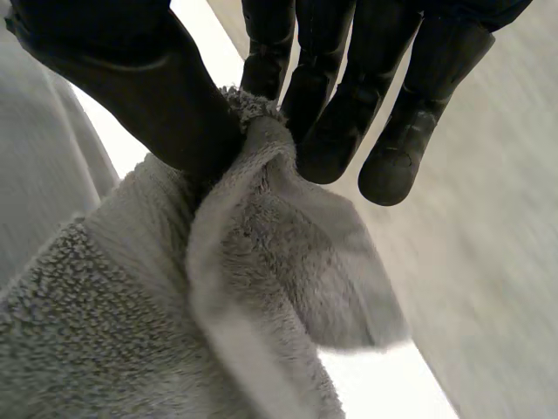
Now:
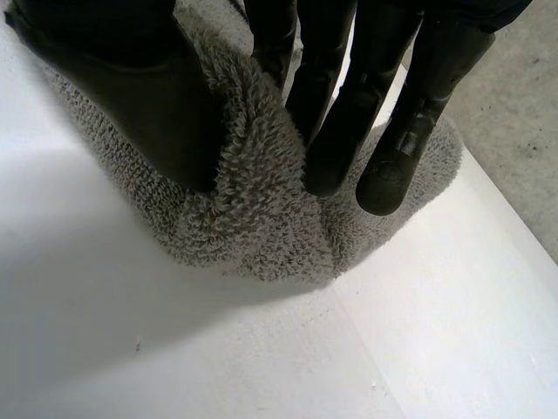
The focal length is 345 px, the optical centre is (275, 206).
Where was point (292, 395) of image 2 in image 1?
out of view
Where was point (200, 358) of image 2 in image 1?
out of view
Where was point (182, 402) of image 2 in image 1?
out of view
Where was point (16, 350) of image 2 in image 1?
out of view
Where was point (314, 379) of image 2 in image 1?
out of view
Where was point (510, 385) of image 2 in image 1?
out of view
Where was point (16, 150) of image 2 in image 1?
out of view
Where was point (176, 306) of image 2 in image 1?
out of view
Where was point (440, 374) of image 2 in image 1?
out of view
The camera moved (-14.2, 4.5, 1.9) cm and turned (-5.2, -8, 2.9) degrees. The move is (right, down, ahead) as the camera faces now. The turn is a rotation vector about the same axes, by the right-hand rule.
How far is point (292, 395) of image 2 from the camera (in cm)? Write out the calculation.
Match in image 1: out of view, so can't triangulate
Estimated depth ≈ 12.8 cm
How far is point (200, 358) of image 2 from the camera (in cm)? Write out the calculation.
Match in image 1: out of view, so can't triangulate
Estimated depth ≈ 11.5 cm
